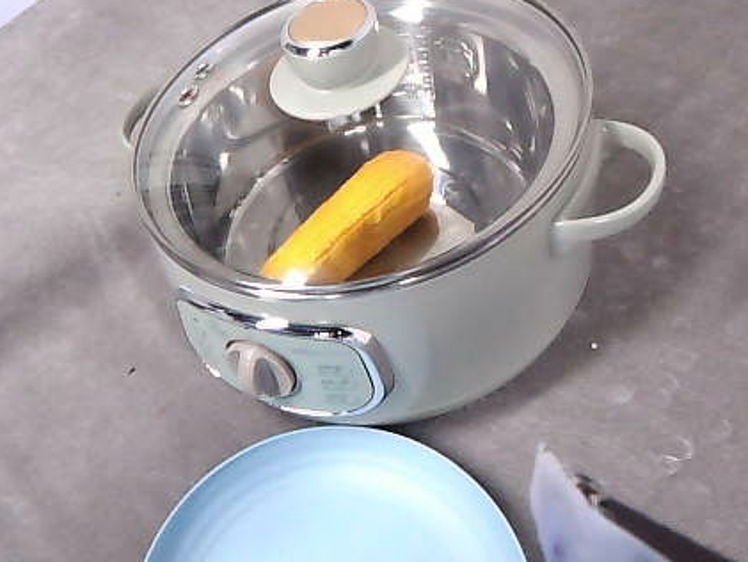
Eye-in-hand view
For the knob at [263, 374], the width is 3.8 cm.
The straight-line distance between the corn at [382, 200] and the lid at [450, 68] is 9.1 cm.
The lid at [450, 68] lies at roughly 47.1 cm from the camera.
